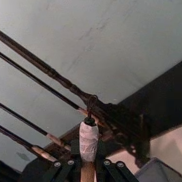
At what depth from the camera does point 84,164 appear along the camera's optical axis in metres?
0.15

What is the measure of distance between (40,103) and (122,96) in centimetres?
26.1

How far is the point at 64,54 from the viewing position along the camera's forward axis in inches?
18.04

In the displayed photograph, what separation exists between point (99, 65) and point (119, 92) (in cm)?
9.4

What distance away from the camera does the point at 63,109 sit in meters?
0.61

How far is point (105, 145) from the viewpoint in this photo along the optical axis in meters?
0.45

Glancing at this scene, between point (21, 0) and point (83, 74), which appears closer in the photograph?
point (21, 0)

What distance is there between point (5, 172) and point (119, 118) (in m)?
0.95

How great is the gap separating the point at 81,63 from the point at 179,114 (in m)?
0.24

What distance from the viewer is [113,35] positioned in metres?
0.40

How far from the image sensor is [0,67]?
0.53 metres

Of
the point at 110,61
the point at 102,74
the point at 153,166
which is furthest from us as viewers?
the point at 102,74

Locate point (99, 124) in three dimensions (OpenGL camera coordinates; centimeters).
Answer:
(1.4, -5.3, -31.6)

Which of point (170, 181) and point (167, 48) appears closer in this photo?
point (170, 181)

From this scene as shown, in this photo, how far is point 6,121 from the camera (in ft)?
2.40

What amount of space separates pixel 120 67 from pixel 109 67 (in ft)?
0.08

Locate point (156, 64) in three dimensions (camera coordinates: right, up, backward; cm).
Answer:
(14.1, 5.8, -42.7)

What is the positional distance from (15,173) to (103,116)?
0.96 m

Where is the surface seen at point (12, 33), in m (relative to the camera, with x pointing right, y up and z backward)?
(-0.186, 0.137, -0.444)

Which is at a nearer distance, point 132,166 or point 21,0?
point 132,166

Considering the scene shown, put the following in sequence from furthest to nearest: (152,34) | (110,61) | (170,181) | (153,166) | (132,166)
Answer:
(110,61)
(152,34)
(132,166)
(153,166)
(170,181)

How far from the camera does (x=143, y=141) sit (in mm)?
329

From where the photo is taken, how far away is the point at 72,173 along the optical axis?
0.443ft
